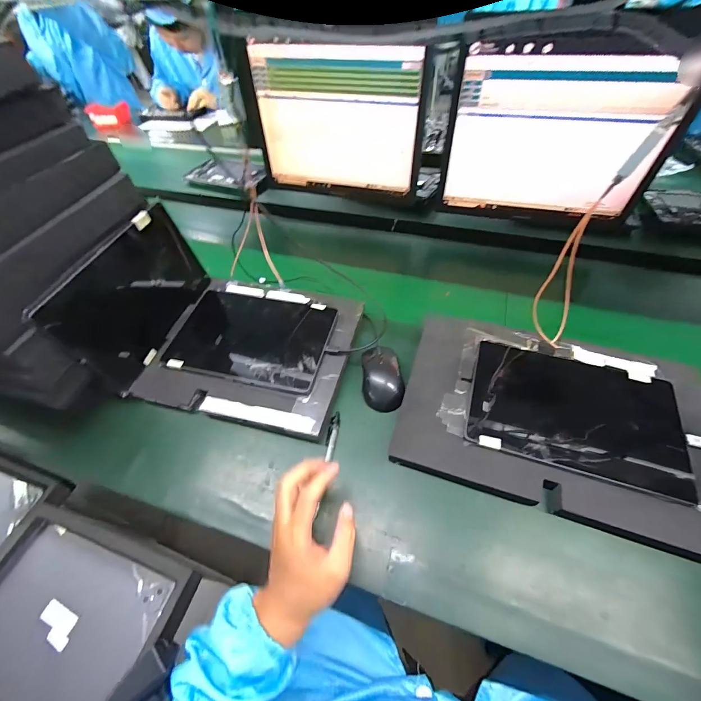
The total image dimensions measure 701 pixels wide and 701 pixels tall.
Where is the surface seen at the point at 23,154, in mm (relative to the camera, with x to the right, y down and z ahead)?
(-363, -218, 368)

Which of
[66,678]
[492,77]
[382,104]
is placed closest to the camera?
[66,678]

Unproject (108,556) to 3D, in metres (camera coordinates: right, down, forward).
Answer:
(-0.347, 0.296, 0.474)

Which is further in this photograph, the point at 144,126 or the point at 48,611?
the point at 144,126

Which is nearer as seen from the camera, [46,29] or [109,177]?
[109,177]

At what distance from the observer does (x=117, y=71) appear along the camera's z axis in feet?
4.850

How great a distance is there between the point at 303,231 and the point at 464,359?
1.692ft

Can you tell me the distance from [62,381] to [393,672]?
1.918 ft

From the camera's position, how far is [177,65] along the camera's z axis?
128.9 cm

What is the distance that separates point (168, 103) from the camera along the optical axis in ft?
4.330

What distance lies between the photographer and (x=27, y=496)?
1.752ft

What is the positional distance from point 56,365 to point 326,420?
1.147 ft

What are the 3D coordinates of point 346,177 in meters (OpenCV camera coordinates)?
(-0.010, -0.392, 0.750)

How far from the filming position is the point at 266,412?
0.481 metres

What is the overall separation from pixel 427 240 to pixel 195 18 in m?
0.569

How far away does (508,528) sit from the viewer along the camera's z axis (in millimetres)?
393

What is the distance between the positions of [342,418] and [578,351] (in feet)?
1.219

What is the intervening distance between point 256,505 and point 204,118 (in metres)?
1.570

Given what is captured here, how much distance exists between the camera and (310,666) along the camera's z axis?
445mm

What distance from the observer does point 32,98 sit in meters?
0.419

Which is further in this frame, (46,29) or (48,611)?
(46,29)

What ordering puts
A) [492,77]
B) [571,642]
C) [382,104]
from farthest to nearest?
1. [382,104]
2. [492,77]
3. [571,642]

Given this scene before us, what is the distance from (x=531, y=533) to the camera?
388mm
